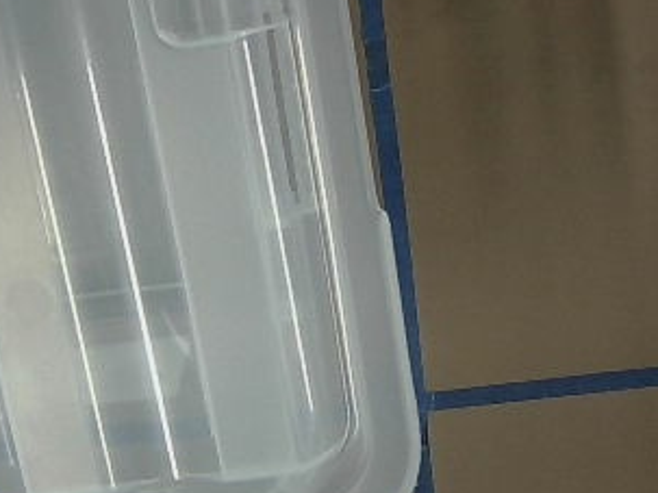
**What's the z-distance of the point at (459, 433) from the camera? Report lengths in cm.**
50.3 centimeters.

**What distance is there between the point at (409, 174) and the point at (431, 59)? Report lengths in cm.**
5.4 centimeters.

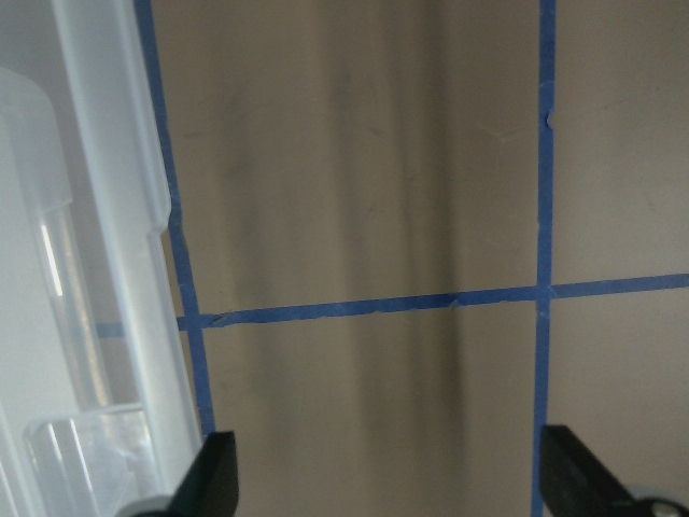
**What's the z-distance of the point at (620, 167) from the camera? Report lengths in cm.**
32.3 centimeters.

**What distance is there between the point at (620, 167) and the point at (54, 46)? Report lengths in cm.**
35.2 centimeters.

